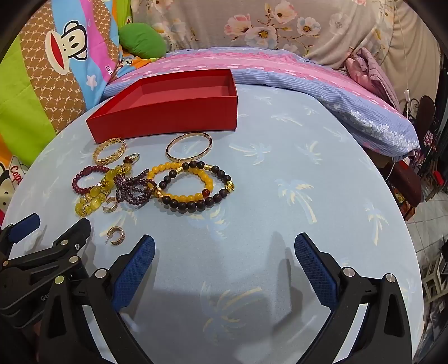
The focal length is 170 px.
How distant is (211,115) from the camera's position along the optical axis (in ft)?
0.696

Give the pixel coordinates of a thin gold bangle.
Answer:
(189, 146)

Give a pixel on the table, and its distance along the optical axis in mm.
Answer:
(308, 167), 185 mm

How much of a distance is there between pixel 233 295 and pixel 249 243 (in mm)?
43

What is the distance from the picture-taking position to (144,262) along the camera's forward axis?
9.5cm

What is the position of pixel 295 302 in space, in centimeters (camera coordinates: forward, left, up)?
(9.5, -5.0, -8.0)

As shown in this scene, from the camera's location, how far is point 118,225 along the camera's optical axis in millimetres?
138

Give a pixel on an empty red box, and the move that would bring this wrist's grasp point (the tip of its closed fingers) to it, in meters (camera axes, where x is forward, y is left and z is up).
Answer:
[167,120], offset (0.085, 0.079, 0.129)

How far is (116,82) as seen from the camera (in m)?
0.457

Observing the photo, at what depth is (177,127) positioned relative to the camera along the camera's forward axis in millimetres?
224

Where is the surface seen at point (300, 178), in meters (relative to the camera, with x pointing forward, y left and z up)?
(0.174, -0.080, 0.011)

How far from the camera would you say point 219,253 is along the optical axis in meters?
0.124

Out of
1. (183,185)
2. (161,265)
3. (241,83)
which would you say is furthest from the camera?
(241,83)

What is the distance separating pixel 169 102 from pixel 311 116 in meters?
0.250

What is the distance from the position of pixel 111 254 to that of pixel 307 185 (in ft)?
0.654

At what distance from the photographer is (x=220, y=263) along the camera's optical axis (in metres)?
0.119

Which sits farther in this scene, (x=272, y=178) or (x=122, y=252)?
(x=272, y=178)

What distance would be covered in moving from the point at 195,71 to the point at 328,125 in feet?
1.069

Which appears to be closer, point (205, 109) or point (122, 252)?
point (122, 252)

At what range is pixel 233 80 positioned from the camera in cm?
26.6
